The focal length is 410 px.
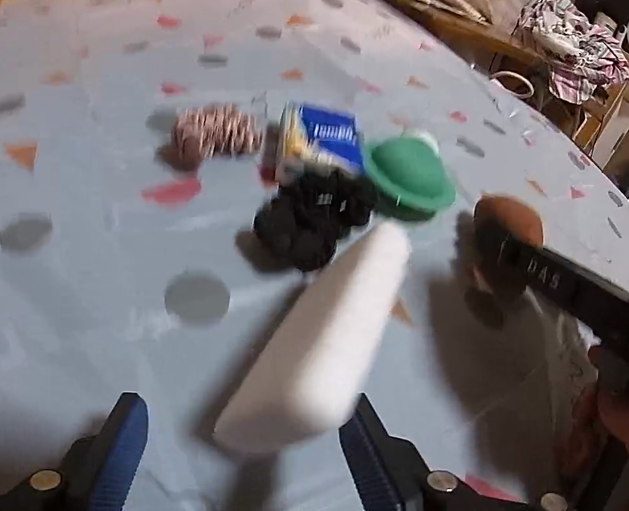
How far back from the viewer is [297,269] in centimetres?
21.4

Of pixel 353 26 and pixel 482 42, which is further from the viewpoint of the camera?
pixel 482 42

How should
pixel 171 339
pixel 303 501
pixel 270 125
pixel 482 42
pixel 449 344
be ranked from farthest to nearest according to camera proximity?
1. pixel 482 42
2. pixel 270 125
3. pixel 449 344
4. pixel 171 339
5. pixel 303 501

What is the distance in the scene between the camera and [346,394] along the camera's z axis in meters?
0.10

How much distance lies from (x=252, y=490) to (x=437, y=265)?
0.570ft

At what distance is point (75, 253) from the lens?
0.18m

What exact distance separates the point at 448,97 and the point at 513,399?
38.5 centimetres

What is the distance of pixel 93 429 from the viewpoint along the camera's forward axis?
0.414ft

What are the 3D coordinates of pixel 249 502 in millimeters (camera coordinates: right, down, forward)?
(-21, 89, 127)

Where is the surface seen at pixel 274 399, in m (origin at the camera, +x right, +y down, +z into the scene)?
(-0.010, 0.039, 0.104)

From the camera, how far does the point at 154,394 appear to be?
5.71 inches

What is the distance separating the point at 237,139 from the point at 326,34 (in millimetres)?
285

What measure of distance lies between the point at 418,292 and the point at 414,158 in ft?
0.32

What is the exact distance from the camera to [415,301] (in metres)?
0.22

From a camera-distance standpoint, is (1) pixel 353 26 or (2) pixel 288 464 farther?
(1) pixel 353 26

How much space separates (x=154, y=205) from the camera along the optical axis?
216 mm

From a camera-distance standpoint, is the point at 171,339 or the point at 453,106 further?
the point at 453,106

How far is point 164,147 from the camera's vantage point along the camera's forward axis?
0.25m

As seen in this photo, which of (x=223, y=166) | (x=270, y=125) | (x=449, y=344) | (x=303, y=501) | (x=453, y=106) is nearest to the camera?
(x=303, y=501)

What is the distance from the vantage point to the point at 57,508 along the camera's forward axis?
0.06 m

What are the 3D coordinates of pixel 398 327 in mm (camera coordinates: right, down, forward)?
(44, 37, 207)

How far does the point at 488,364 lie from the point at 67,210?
0.813ft

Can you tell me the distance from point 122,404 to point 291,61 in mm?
395
